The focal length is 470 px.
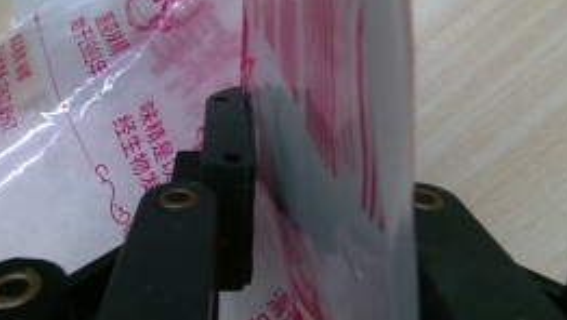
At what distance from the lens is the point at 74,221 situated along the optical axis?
0.106 metres

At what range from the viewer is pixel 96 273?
2.58 inches

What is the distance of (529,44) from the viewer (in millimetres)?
123

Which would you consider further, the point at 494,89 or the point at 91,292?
the point at 494,89

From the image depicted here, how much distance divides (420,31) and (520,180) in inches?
1.79

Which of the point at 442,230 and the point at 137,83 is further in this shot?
the point at 137,83

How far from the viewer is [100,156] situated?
0.114m

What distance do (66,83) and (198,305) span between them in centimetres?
9.9

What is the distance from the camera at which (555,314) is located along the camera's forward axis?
0.055 m

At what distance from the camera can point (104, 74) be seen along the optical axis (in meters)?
0.127

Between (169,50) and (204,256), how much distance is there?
0.082 m

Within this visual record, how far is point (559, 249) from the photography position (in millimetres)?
105

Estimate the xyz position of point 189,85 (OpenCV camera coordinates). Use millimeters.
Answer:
(-24, -19, 119)

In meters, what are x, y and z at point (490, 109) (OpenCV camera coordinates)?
(0.050, -0.013, 0.118)

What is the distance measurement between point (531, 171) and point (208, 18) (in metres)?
0.090

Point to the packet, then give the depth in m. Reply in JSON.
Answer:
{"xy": [53, 130], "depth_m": 0.120}

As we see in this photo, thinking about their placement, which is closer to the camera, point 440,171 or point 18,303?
point 18,303

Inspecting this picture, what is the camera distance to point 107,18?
5.45 inches
